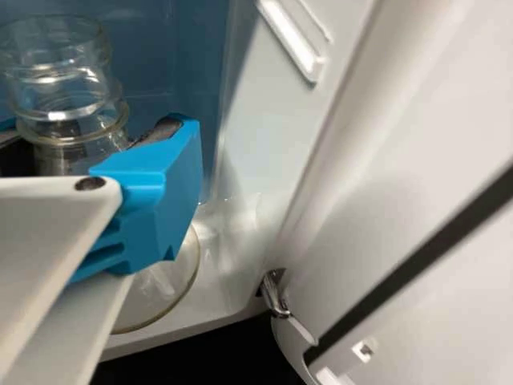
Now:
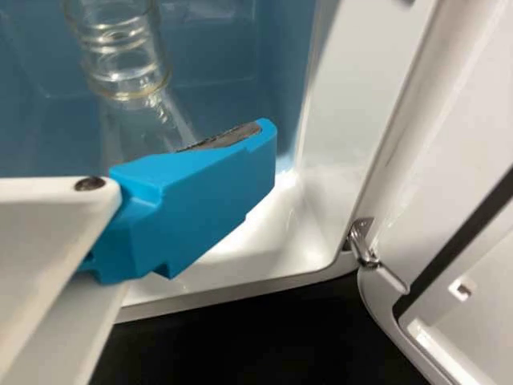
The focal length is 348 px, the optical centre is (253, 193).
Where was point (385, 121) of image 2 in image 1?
[291, 190]
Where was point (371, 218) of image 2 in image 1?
[283, 269]
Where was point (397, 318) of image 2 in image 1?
[307, 365]
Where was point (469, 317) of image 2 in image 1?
[371, 373]
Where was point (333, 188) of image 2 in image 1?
[246, 235]
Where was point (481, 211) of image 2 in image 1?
[381, 288]
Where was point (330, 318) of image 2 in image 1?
[244, 361]
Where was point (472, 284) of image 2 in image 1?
[374, 345]
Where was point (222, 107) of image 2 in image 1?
[135, 125]
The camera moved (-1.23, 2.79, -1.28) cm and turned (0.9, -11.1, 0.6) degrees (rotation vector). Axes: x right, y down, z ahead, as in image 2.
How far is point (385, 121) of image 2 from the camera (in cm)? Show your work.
In image 1: (291, 190)
Lens distortion: small
Corrected for the turn = (291, 190) rotated by (-0.9, 11.1, -0.6) degrees = (362, 195)
Shift in y = 195 - 121 = 74 px
Pixels from centre = 195 - 193 = 2 px
Depth = (focal length * move down - pixels from centre * move ahead) / shift = (348 * 2.79 - 2 * (-1.28)) / 74 = (970.92 - (-2.56)) / 74 = 973.48 / 74 = 13.2 cm
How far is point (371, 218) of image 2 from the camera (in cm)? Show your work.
In image 1: (283, 269)
Lens distortion: small
Corrected for the turn = (283, 269) rotated by (-0.9, 11.1, -0.6) degrees = (354, 277)
Shift in y = 277 - 218 = 59 px
Pixels from centre = 277 - 193 = 84 px
Depth = (focal length * move down - pixels from centre * move ahead) / shift = (348 * 2.79 - 84 * (-1.28)) / 59 = (970.92 - (-107.52)) / 59 = 1078.44 / 59 = 18.3 cm
